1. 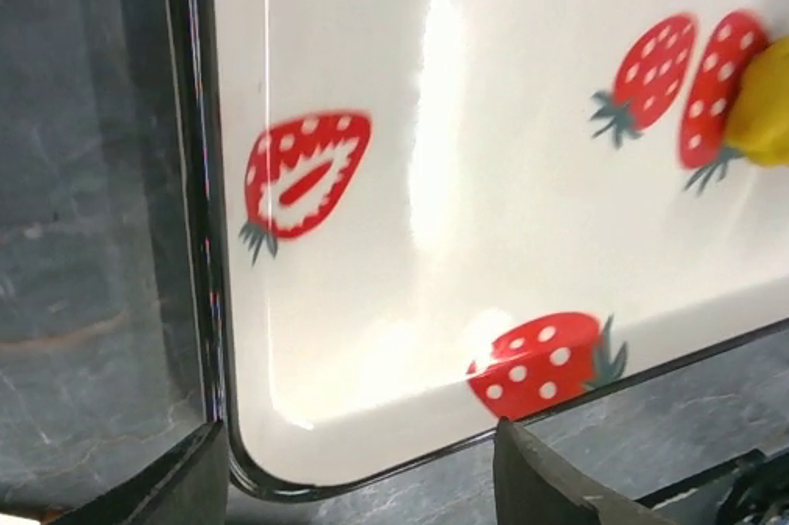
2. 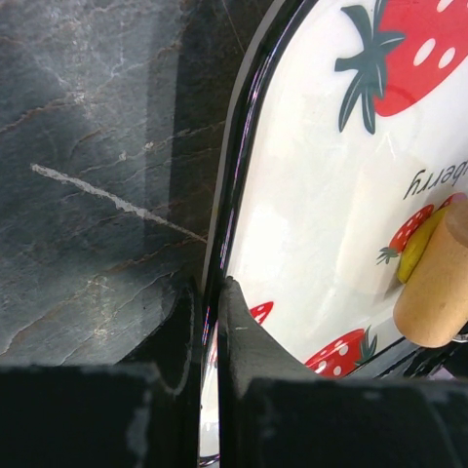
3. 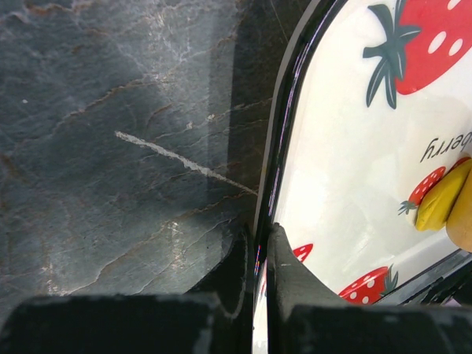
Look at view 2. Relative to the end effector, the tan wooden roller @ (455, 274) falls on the right.
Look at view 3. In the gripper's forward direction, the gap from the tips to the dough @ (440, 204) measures 6.9 centimeters.
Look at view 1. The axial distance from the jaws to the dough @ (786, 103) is 13.0 centimeters.
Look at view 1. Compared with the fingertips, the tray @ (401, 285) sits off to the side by 1.2 centimeters right.
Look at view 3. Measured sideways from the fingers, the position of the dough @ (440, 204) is 13.0 centimeters right.
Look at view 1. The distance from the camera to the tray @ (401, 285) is 21.0 centimeters.
